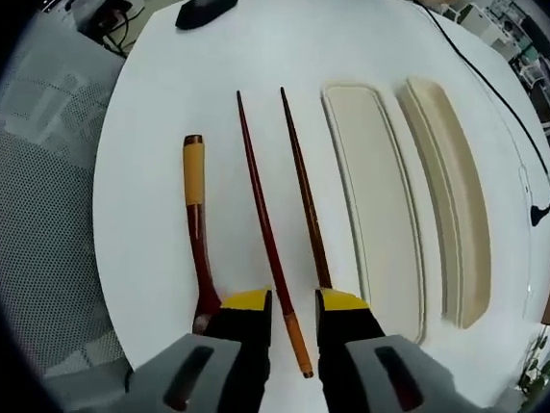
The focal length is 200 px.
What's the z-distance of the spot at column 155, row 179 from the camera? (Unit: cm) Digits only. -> 15
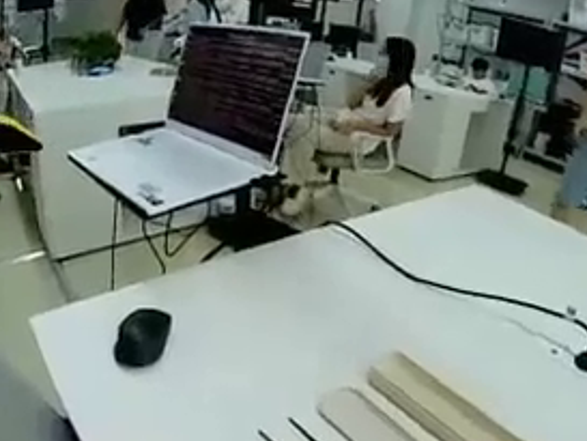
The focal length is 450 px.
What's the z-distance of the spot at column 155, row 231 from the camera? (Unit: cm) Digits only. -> 279
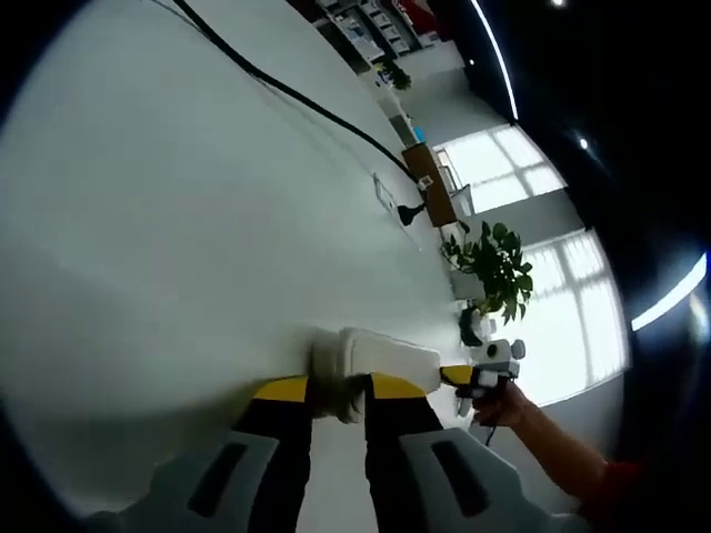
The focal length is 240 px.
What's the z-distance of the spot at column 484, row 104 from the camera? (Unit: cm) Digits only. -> 295
